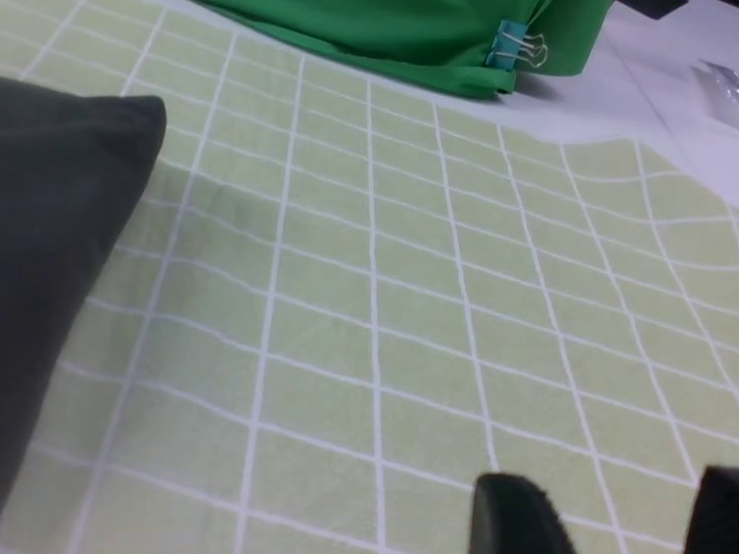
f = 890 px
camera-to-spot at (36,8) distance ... 50.2 cm
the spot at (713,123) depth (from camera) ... 75.2 cm
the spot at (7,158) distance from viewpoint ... 31.6 cm
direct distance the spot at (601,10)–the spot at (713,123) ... 17.1 cm
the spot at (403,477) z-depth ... 29.5 cm
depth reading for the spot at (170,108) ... 45.8 cm
